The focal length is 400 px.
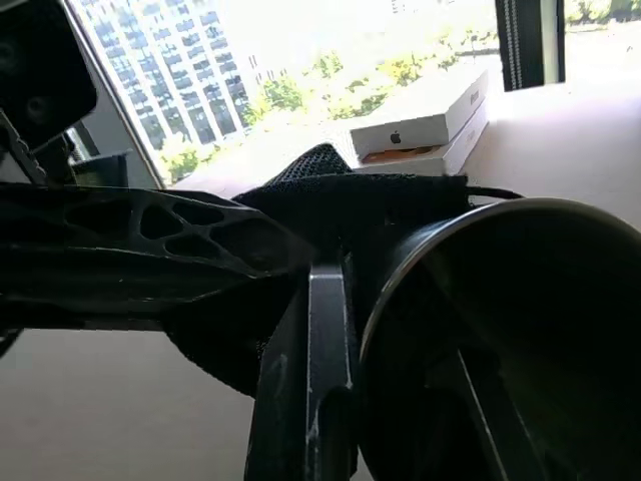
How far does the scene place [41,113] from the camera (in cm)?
12.2

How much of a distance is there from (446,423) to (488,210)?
37 mm

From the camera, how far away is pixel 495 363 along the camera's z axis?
6.3 cm

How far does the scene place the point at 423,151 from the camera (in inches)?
15.25

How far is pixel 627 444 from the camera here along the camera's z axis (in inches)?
3.63

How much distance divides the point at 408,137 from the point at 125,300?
371mm

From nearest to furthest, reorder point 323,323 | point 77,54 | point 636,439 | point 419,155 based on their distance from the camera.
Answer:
point 323,323
point 636,439
point 77,54
point 419,155

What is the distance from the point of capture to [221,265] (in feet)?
0.273

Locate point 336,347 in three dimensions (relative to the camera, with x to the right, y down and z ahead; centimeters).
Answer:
(0.3, 1.7, 6.1)

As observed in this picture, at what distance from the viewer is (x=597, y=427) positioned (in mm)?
98

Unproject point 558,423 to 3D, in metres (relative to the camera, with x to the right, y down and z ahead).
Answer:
(0.065, 0.049, 0.104)

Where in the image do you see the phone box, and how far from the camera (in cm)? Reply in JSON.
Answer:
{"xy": [427, 135], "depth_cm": 39.0}

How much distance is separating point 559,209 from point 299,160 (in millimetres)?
90

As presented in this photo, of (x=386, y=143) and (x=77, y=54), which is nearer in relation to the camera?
(x=77, y=54)

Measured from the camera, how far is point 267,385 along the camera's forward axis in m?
0.061

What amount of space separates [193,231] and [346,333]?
0.128 ft

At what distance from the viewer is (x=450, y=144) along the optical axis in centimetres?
37.9

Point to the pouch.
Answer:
[341,205]
